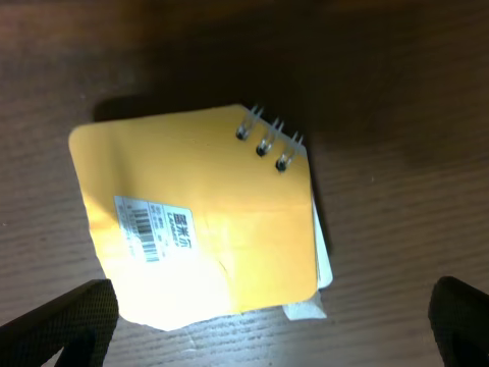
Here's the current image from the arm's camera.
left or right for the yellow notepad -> Going by the photo, left.
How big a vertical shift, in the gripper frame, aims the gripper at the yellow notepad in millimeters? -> Target offset 13 millimeters up.
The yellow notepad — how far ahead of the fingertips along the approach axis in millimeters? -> 28 millimeters more.
